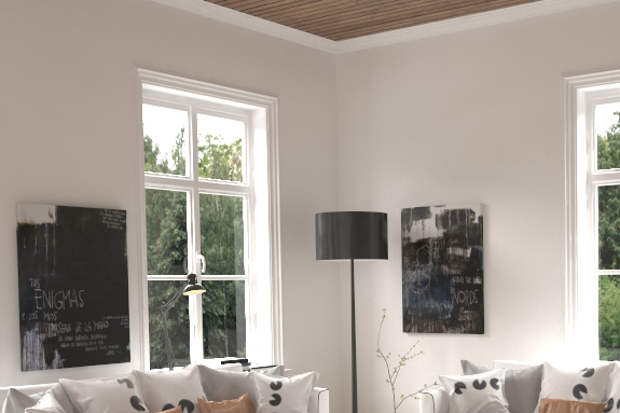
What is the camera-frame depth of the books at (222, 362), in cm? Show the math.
Edges: (200, 362), (248, 361)
Physical size across the view ≈ 32.7 cm
Size in the image = sqrt((248 - 200)^2 + (362 - 361)^2) = 48 px
Focal length ≈ 960 px
Depth = focal length * physical size / size in the image = 960 * 32.7 / 48 = 654.0 cm
